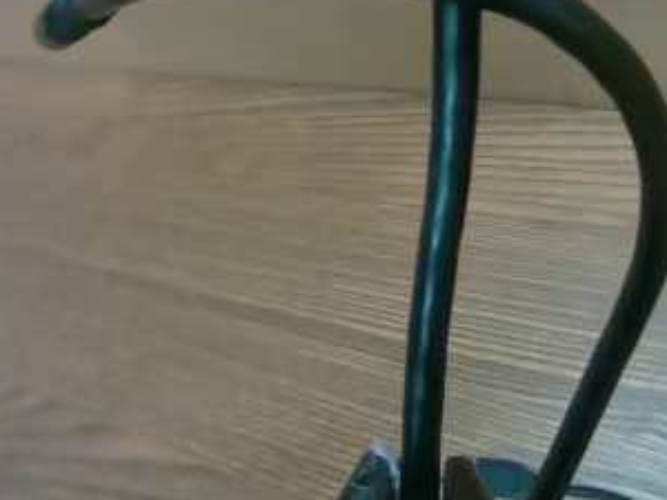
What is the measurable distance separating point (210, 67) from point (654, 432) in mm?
407

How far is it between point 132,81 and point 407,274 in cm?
33.1

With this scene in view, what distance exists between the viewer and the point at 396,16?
0.409 metres

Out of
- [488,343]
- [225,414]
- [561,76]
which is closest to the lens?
[488,343]

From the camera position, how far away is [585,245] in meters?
0.365

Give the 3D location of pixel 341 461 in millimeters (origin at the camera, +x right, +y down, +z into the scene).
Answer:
(6, 107, 373)

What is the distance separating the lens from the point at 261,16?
18.49 inches

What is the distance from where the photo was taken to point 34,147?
632 mm

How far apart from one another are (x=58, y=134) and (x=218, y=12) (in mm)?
212

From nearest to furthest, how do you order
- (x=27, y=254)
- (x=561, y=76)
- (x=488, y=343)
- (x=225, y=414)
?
(x=488, y=343), (x=561, y=76), (x=225, y=414), (x=27, y=254)

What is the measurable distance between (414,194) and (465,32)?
1.186ft

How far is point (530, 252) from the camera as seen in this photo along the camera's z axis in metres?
0.378

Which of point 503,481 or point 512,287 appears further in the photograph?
point 512,287

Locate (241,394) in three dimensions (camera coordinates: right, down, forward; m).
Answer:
(-0.050, 0.081, 0.421)

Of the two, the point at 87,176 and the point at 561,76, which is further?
the point at 87,176

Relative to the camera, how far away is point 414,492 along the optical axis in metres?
0.080

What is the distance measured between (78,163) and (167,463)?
0.906 ft

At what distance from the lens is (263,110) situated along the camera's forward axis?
0.527m

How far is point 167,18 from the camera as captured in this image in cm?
52.2

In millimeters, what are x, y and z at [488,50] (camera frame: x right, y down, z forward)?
(89, -114, 400)

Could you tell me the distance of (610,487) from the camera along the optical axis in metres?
0.307

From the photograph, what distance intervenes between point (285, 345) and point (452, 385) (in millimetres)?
106

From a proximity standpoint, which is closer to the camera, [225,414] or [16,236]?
[225,414]
